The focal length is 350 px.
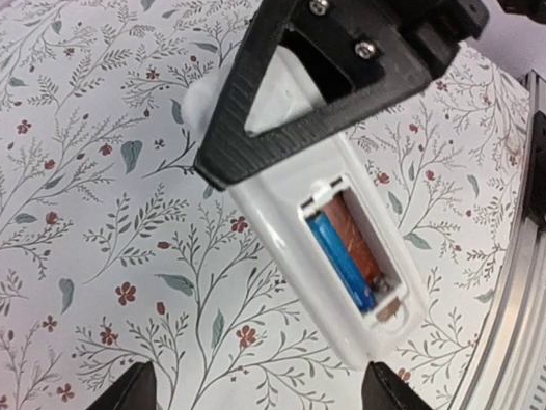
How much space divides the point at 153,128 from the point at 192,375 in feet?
0.700

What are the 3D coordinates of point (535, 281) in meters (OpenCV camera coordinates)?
(0.286, 0.084, 0.308)

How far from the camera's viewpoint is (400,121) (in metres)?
0.357

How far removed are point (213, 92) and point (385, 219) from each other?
0.079m

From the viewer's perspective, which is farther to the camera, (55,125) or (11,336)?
(55,125)

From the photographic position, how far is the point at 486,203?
336mm

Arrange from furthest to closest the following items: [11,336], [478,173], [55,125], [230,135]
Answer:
[478,173] → [55,125] → [11,336] → [230,135]

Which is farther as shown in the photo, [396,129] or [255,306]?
[396,129]

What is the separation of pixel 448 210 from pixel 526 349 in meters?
0.170

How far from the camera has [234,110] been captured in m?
0.104

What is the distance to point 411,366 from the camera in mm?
258

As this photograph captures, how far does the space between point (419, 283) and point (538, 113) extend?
0.462 metres

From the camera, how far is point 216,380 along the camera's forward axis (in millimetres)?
233

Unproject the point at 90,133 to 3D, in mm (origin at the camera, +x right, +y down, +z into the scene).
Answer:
(-168, -66, 294)

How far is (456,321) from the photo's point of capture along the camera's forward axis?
279 millimetres

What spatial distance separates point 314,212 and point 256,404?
180 millimetres

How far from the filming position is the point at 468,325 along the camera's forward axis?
0.279 metres

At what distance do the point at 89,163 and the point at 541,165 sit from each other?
0.512m

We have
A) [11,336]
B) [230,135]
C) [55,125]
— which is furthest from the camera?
[55,125]

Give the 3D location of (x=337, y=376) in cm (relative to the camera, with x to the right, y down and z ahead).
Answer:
(5.1, 13.1, 24.8)

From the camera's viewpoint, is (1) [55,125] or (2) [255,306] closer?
(2) [255,306]

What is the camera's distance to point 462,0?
93 mm

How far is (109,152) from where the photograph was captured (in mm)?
289
